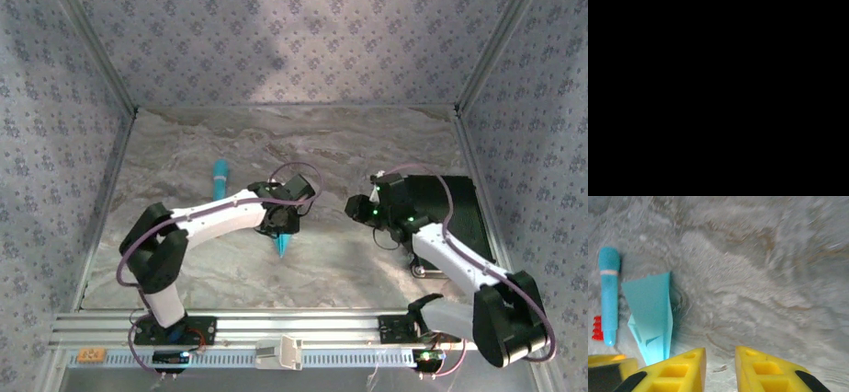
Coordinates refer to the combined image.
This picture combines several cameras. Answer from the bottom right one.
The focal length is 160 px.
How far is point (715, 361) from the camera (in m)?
0.21
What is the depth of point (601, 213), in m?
0.54
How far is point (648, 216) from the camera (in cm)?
35.5
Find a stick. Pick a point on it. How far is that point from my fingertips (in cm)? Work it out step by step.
Where the fingertips would meet: pixel (720, 354), depth ~ 9.3 cm
Stick: pixel (608, 298), depth ~ 36.7 cm
Forward = object depth - fingertip depth = 36.7 - 9.3 = 27.4 cm
Right of the fingertips ~ -25.8 cm
Down from the fingertips ~ -2.6 cm
Total distance = sqrt(forward**2 + right**2 + down**2) = sqrt(27.4**2 + (-25.8)**2 + (-2.6)**2) = 37.7 cm
